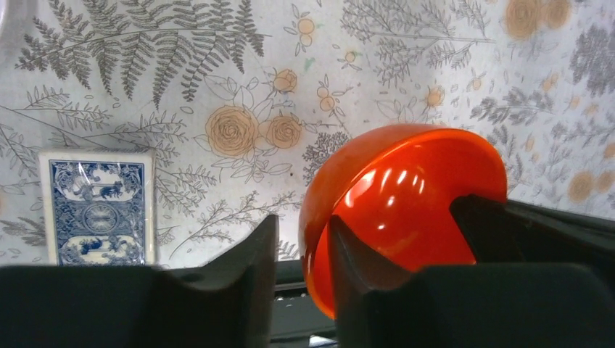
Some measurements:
With a tolerance of 2 centimetres, is the gripper pointed at the orange bowl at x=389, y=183?
No
If we only count the gripper's forward direction, how far is the orange bowl from the fingertips? No need to be exact.
About 3 centimetres
